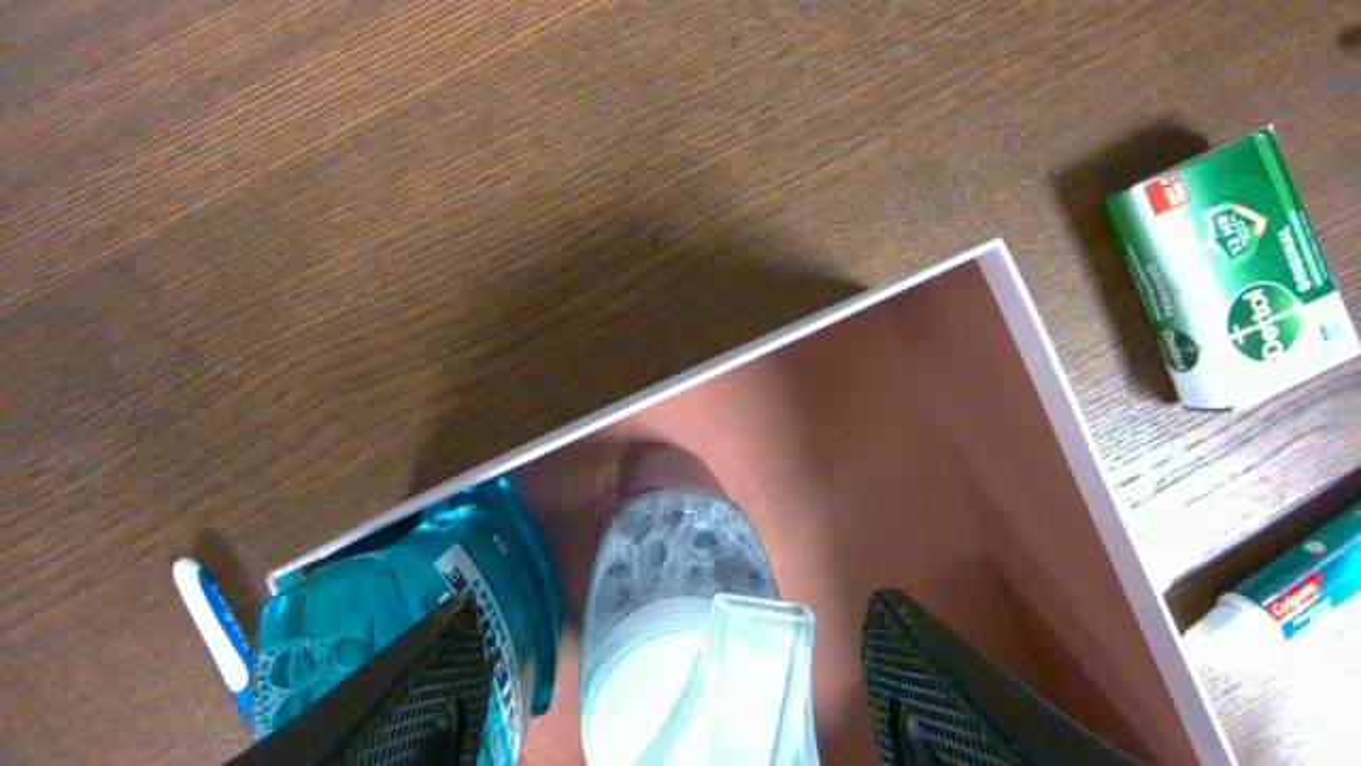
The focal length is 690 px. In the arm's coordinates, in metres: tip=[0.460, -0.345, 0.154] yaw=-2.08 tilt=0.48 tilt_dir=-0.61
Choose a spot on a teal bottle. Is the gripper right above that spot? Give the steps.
Teal bottle: at (364, 626)
Spot straight below the gripper: (663, 545)
Error right in the picture: about -0.054 m
Error up in the picture: about -0.010 m
Picture right, in the arm's axes = (cos(yaw), sin(yaw)) = (cos(-2.08), sin(-2.08)) = (-0.487, -0.873)
Picture up, in the arm's axes = (-sin(yaw), cos(yaw)) = (0.873, -0.487)
Move = error right * picture right + error up * picture up = -0.054 * (-0.487, -0.873) + (-0.010) * (0.873, -0.487) = (0.018, 0.052) m
New position = tip + move = (0.460, -0.345) + (0.018, 0.052) = (0.478, -0.293) m
Distance to move = sqrt(0.018^2 + 0.052^2) = 0.055 m
Lined up (within 0.02 m)? 0.055 >= 0.02, so no
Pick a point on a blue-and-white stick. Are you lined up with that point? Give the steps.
Blue-and-white stick: at (213, 626)
Spot straight below the gripper: (663, 545)
Error right in the picture: about -0.152 m
Error up in the picture: about -0.048 m
Picture right, in the arm's axes = (cos(yaw), sin(yaw)) = (cos(-2.08), sin(-2.08)) = (-0.487, -0.873)
Picture up, in the arm's axes = (-sin(yaw), cos(yaw)) = (0.873, -0.487)
Move = error right * picture right + error up * picture up = -0.152 * (-0.487, -0.873) + (-0.048) * (0.873, -0.487) = (0.032, 0.156) m
New position = tip + move = (0.460, -0.345) + (0.032, 0.156) = (0.492, -0.189) m
Distance to move = sqrt(0.032^2 + 0.156^2) = 0.159 m
Lined up (within 0.02 m)? 0.159 >= 0.02, so no
